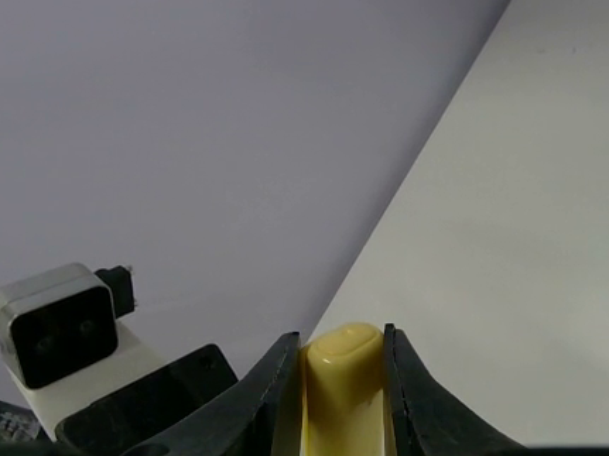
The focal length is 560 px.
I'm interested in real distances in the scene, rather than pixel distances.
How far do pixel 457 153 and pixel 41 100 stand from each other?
452 mm

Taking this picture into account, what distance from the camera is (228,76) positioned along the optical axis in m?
0.663

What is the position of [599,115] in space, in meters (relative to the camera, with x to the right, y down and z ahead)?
(0.261, -0.101, 0.476)

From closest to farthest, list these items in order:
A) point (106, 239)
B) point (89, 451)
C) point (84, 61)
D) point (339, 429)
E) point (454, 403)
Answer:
point (454, 403)
point (339, 429)
point (89, 451)
point (84, 61)
point (106, 239)

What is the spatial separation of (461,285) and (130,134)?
396 mm

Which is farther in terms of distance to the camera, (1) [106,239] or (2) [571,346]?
(1) [106,239]

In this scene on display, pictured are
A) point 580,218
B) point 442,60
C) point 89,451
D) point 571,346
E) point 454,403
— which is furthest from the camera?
point 442,60

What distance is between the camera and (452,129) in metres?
0.686

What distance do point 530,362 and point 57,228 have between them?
51.8cm

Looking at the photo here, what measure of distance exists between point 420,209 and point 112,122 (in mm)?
356

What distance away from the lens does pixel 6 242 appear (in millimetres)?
637

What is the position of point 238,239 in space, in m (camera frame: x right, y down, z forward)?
(-0.081, 0.015, 0.710)

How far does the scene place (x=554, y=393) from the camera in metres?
0.371

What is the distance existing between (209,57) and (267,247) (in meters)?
0.234

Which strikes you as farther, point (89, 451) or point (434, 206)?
point (434, 206)

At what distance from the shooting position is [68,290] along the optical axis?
24.2 centimetres

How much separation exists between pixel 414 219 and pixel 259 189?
0.194 metres

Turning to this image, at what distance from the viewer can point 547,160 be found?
50.6 cm

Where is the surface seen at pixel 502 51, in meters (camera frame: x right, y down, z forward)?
(0.242, -0.216, 0.678)

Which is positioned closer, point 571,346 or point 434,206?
point 571,346

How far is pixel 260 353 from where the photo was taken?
75.4 cm

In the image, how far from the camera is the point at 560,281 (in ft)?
1.373

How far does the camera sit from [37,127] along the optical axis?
2.041 feet
